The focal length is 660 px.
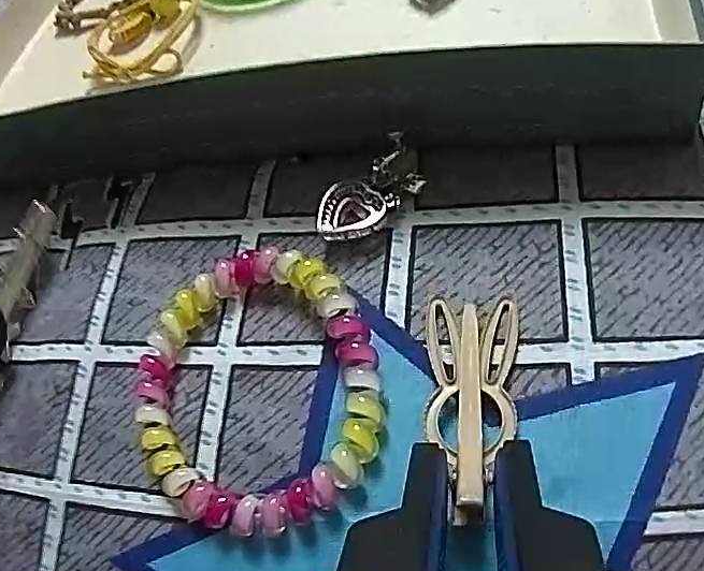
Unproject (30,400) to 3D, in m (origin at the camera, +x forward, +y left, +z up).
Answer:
(0.174, 0.094, -0.032)

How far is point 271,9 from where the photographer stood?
23.8 cm

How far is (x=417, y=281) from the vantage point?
6.36 inches

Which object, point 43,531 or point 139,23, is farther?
point 139,23

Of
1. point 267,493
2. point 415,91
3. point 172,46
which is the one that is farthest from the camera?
point 172,46

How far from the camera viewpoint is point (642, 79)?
14.7cm

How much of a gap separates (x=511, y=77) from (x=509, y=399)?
7.9 centimetres

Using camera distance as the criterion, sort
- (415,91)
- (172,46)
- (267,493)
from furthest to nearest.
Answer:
(172,46), (415,91), (267,493)

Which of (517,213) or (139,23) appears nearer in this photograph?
(517,213)

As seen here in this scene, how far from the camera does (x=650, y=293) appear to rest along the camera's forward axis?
14.4cm

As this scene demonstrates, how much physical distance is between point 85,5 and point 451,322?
26.0cm

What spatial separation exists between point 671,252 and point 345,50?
0.411 feet

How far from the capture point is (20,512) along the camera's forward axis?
0.511ft

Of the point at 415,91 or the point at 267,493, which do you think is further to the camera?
the point at 415,91

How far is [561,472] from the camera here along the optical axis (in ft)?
0.420

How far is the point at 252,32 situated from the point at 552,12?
10.8cm

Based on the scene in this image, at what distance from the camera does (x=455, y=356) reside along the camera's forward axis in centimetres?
14.5

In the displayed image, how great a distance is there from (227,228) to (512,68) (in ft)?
0.294

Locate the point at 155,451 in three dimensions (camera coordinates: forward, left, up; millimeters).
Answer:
(150, 48, -39)

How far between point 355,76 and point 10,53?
8.54 inches

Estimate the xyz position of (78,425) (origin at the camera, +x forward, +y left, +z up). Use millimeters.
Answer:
(165, 75, -37)

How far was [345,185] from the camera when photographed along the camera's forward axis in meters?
0.178

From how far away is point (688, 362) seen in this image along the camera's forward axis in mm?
133
